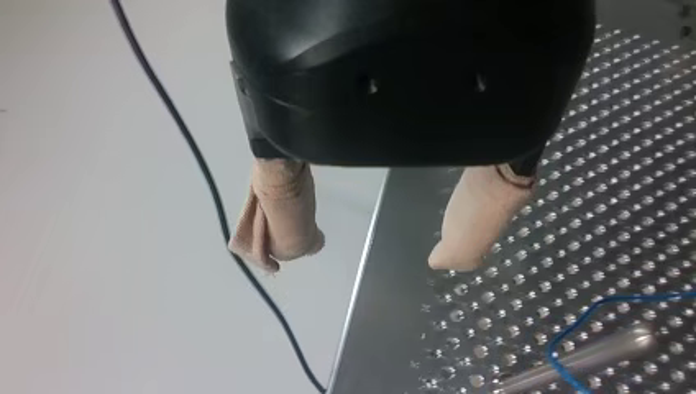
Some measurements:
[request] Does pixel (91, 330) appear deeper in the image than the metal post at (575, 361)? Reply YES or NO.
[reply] YES
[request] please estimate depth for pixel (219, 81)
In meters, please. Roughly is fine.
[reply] roughly 0.43m
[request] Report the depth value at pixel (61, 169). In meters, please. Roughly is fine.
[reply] roughly 0.38m
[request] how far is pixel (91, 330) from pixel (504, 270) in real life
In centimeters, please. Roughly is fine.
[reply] roughly 29cm
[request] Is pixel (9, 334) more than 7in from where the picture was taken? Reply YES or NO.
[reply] YES
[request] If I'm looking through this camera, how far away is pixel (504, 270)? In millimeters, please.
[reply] roughly 373mm
